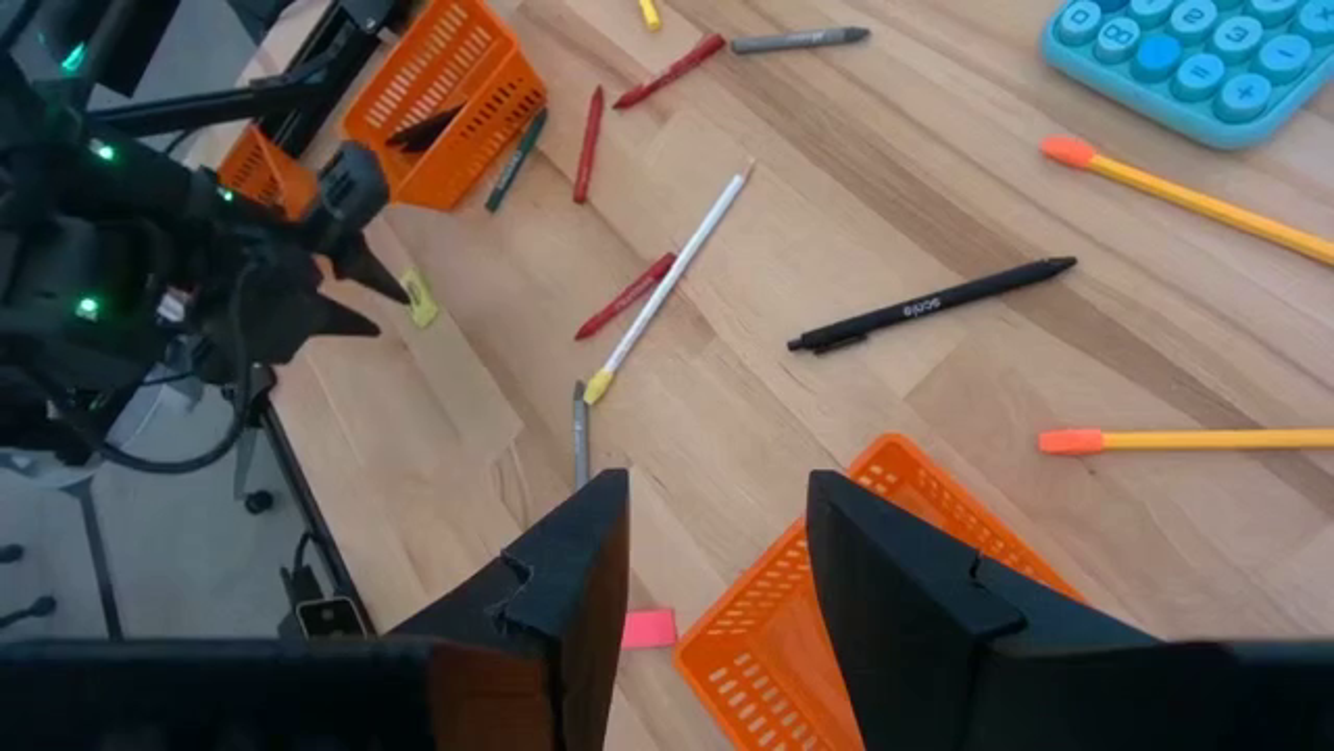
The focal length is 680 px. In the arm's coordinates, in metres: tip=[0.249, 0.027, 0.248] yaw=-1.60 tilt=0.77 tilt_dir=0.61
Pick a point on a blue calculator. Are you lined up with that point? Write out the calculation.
Blue calculator: at (1216, 65)
Going straight down, the gripper lands at: (948, 528)
Gap right in the picture ≈ 0.129 m
Gap up in the picture ≈ 0.193 m
Picture right, in the arm's axes = (cos(yaw), sin(yaw)) = (cos(-1.60), sin(-1.60)) = (-0.029, -1.000)
Picture up, in the arm's axes = (-sin(yaw), cos(yaw)) = (1.000, -0.029)
Move = gap right · picture right + gap up · picture up = 0.129 · (-0.029, -1.000) + 0.193 · (1.000, -0.029) = (0.189, -0.135) m
Target = tip + move = (0.249, 0.027) + (0.189, -0.135) = (0.438, -0.108) m
Distance to move = √(0.189² + (-0.135)²) = 0.232 m
Lined up (within 0.02 m)? 0.232 ≥ 0.02, so no
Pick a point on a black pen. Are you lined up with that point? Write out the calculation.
Black pen: at (845, 332)
Going straight down, the gripper lands at: (948, 528)
Gap right in the picture ≈ -0.042 m
Gap up in the picture ≈ 0.104 m
Picture right, in the arm's axes = (cos(yaw), sin(yaw)) = (cos(-1.60), sin(-1.60)) = (-0.029, -1.000)
Picture up, in the arm's axes = (-sin(yaw), cos(yaw)) = (1.000, -0.029)
Move = gap right · picture right + gap up · picture up = -0.042 · (-0.029, -1.000) + 0.104 · (1.000, -0.029) = (0.105, 0.039) m
Target = tip + move = (0.249, 0.027) + (0.105, 0.039) = (0.354, 0.066) m
Distance to move = √(0.105² + 0.039²) = 0.112 m
Lined up (within 0.02 m)? 0.112 ≥ 0.02, so no
